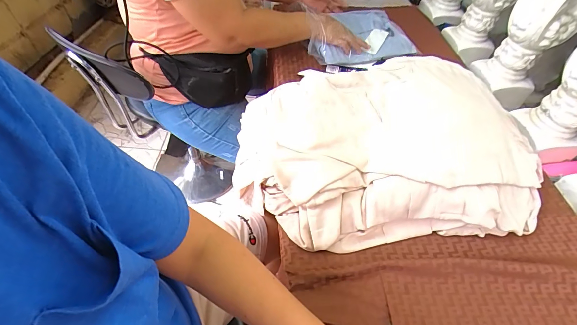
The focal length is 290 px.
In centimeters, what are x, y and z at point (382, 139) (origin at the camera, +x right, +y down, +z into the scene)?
(16.5, -3.9, 50.7)

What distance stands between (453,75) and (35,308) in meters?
0.674

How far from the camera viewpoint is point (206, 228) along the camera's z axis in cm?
35.7

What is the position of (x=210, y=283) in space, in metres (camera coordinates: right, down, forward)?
(-0.093, 0.144, 0.345)

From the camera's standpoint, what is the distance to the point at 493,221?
1.512ft

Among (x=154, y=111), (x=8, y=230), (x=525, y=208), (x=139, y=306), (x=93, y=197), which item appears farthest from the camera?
(x=154, y=111)

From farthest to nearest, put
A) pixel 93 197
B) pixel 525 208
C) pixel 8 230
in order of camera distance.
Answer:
pixel 525 208 > pixel 93 197 > pixel 8 230

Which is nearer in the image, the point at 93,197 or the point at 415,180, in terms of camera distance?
the point at 93,197

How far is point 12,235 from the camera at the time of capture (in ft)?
0.624

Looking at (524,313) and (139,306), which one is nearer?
(139,306)

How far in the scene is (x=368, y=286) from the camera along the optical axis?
442 millimetres

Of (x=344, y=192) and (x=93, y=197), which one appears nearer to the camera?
(x=93, y=197)

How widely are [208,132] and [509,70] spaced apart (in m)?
0.843

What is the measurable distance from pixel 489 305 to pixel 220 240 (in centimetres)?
41.7

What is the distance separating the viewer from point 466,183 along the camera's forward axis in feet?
1.475

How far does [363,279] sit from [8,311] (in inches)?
15.81

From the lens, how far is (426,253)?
19.09 inches

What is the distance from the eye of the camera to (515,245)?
0.500m

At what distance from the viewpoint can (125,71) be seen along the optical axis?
2.131ft

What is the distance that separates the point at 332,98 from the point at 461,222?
0.991ft

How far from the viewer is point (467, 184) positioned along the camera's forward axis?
1.478 ft

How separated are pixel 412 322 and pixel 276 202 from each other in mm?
271

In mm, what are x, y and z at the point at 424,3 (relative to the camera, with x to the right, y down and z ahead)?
(519, -606, 1103)
